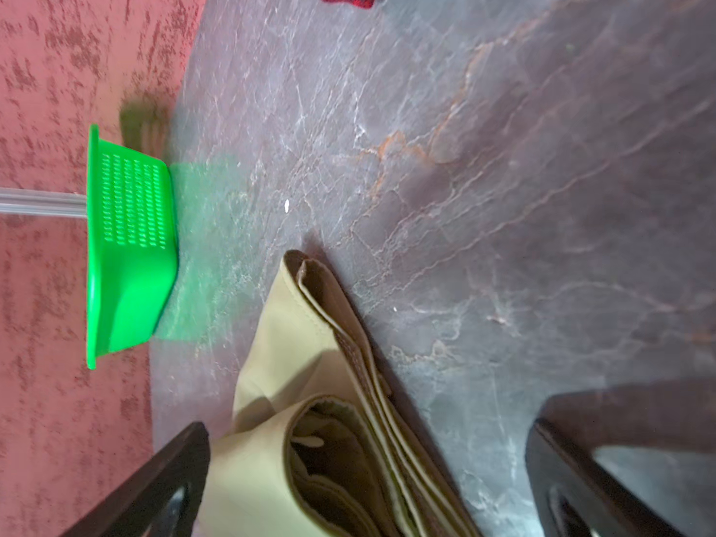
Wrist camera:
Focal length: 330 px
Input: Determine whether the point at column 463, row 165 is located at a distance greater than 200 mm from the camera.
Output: No
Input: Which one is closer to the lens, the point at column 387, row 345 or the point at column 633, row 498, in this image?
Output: The point at column 633, row 498
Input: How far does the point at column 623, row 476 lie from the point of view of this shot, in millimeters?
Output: Approx. 82 mm
